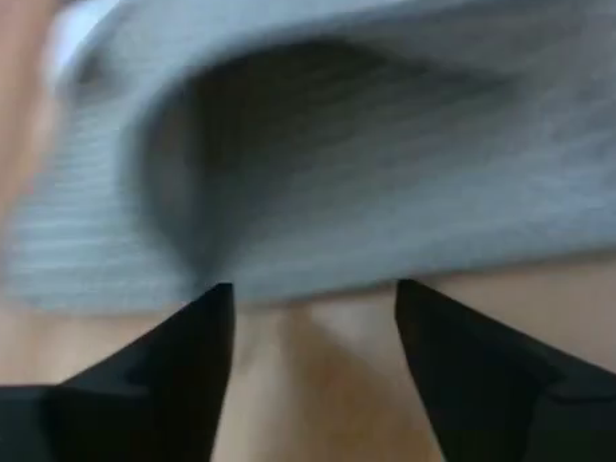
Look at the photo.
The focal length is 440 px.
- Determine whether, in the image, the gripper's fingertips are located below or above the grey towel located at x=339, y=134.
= below
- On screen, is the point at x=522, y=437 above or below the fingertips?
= below
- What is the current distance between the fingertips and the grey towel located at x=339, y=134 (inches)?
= 2.1
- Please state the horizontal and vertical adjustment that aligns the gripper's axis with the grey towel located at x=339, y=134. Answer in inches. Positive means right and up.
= [0.4, 1.4]
